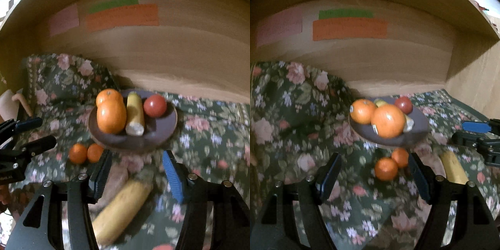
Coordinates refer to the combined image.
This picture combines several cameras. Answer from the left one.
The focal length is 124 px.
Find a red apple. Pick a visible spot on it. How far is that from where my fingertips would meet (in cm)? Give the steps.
Where the fingertips would meet: at (137, 157), depth ≈ 12.9 cm
Red apple: at (155, 105), depth ≈ 24.5 cm
Forward = object depth - fingertip depth = 24.5 - 12.9 = 11.6 cm
Right of the fingertips ≈ 3.6 cm
Down from the fingertips ≈ -7.3 cm
Distance = sqrt(forward^2 + right^2 + down^2) = sqrt(11.6^2 + 3.6^2 + (-7.3)^2) = 14.2 cm
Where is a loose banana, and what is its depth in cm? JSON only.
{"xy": [120, 208], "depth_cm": 12.0}
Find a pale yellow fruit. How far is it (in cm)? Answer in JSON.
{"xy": [135, 112], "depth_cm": 23.8}
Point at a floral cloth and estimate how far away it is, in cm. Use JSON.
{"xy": [210, 134], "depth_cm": 23.3}
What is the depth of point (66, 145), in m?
0.23
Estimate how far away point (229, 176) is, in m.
0.16
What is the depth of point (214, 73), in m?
0.27
